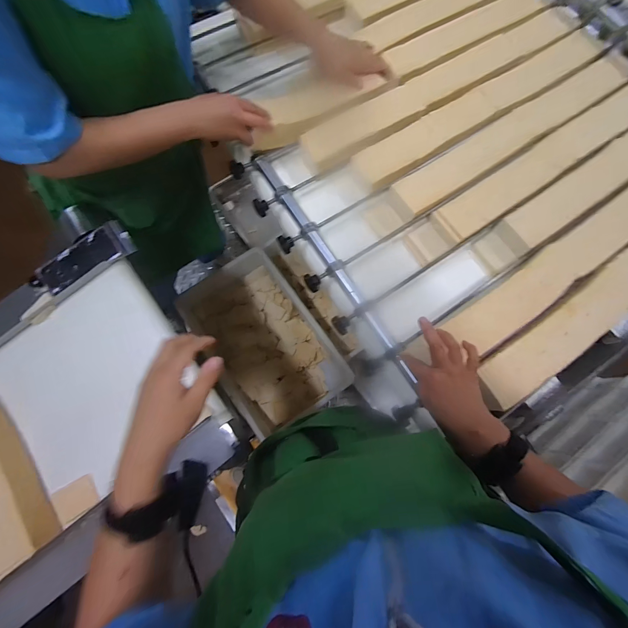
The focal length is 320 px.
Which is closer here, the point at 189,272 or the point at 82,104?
the point at 82,104

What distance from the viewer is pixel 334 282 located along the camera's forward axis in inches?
23.64

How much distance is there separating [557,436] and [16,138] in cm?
156.4

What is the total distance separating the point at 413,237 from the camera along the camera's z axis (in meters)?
0.645

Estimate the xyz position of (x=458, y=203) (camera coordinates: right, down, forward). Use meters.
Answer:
(0.284, -0.217, 0.627)

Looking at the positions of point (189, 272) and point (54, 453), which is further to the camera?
point (189, 272)

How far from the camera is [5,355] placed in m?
0.628

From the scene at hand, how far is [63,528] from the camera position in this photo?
577 mm

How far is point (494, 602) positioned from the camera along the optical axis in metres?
0.185

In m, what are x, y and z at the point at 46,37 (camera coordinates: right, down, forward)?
(-0.333, -0.345, 0.398)

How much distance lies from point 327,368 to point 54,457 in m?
0.877

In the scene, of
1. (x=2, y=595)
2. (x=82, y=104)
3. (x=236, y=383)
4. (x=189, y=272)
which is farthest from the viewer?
(x=189, y=272)

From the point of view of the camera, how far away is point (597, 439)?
0.979 m

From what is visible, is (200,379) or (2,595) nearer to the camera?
(200,379)

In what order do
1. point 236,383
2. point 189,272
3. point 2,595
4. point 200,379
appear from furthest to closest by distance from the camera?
point 189,272, point 236,383, point 2,595, point 200,379

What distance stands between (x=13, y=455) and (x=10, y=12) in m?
0.657

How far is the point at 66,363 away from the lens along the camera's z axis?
0.661 m

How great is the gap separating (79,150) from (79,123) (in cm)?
3.8

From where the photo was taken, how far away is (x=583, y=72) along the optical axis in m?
0.742

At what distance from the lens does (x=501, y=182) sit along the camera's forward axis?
64.1cm

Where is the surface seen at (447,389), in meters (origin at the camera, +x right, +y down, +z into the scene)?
(0.188, 0.107, 0.451)

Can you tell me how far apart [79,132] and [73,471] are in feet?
2.011

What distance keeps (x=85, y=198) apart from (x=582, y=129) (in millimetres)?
1062
